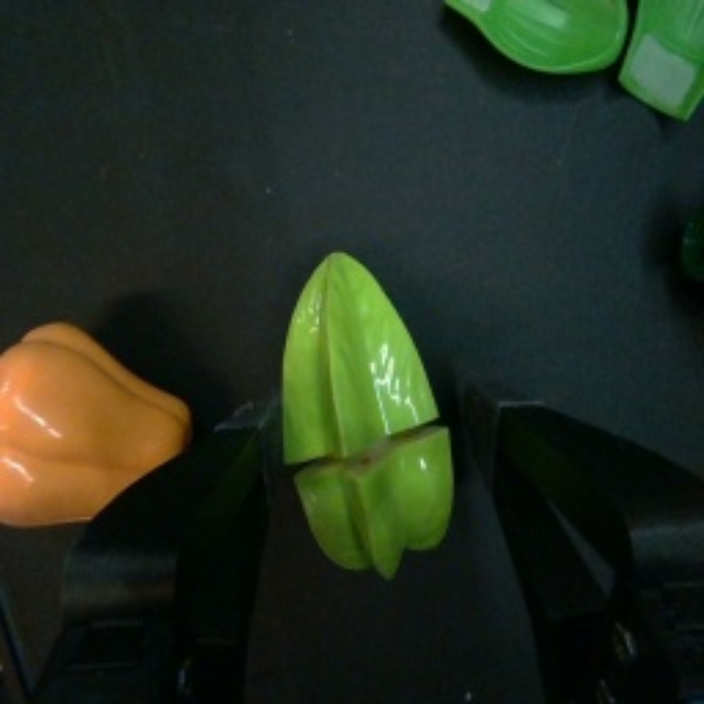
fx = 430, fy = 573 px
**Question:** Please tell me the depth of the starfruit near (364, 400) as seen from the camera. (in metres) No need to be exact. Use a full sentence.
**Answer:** Seen from the camera, the starfruit near (364, 400) lies at a depth of 0.12 m.

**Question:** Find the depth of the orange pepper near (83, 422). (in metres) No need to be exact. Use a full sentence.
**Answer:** The camera is separated from the orange pepper near (83, 422) by 0.14 m.

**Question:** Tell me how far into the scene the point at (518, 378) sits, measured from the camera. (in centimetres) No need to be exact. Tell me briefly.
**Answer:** The depth of the point at (518, 378) is 16 cm.

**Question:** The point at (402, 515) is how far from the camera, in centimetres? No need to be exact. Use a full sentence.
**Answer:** Along the camera's viewing axis, the point at (402, 515) is 12 cm out.

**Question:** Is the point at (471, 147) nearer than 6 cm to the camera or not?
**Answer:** no

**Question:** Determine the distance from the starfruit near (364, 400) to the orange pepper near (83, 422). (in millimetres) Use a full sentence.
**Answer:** A string stretched from the starfruit near (364, 400) to the orange pepper near (83, 422) would measure 90 mm.

